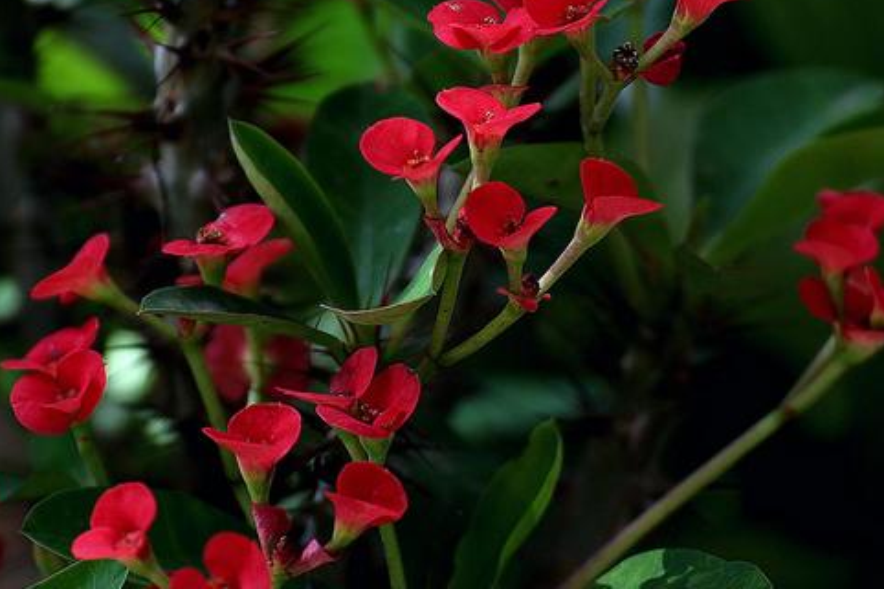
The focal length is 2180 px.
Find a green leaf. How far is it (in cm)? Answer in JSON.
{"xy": [842, 164], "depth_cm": 33.6}
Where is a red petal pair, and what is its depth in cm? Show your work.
Position in the image: (365, 397)
Edge pixels: (277, 391), (419, 393)
Span in the image = sqrt((419 - 277)^2 + (393 - 391)^2) = 142 px
Physical span: about 1.7 cm
Depth = focal length * physical span / span in the image = 2180 * 1.7 / 142 = 26.1 cm
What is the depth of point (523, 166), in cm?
29.9
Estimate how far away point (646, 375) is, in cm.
34.5
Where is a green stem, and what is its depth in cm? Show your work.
Position in the image: (446, 303)
Edge pixels: (433, 358), (457, 252)
Span in the image = sqrt((457 - 433)^2 + (358 - 252)^2) = 109 px
Physical span: about 1.3 cm
Depth = focal length * physical span / span in the image = 2180 * 1.3 / 109 = 26.0 cm
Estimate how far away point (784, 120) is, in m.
0.381
